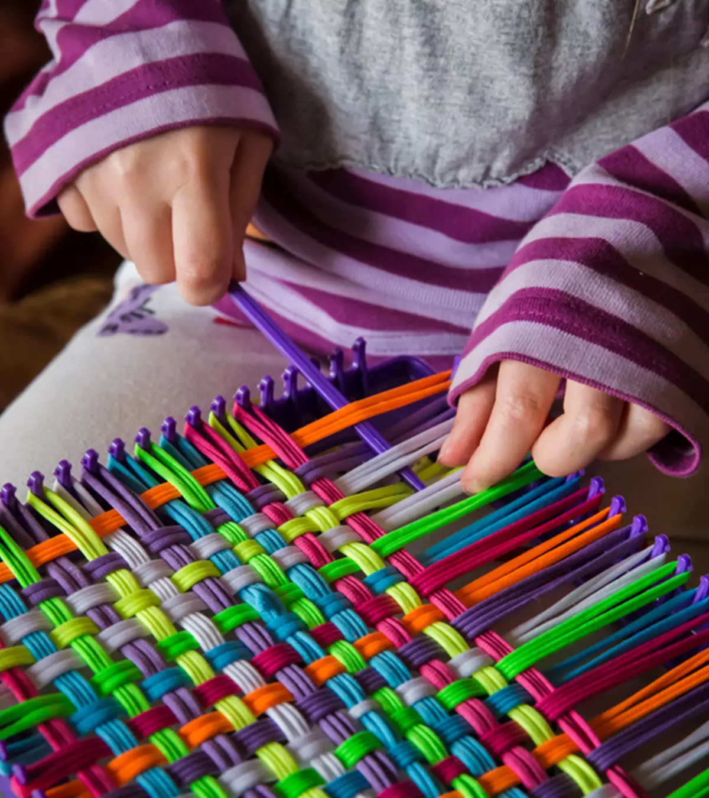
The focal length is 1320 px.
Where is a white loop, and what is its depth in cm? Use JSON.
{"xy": [54, 667], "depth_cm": 38.3}
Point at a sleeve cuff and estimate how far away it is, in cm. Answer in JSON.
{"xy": [589, 373], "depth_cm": 43.4}
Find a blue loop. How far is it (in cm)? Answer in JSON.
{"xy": [96, 715], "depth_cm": 37.3}
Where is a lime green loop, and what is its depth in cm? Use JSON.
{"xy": [592, 619], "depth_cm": 41.1}
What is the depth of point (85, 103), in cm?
50.7
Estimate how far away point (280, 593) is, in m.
0.410
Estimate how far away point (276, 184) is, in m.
0.582
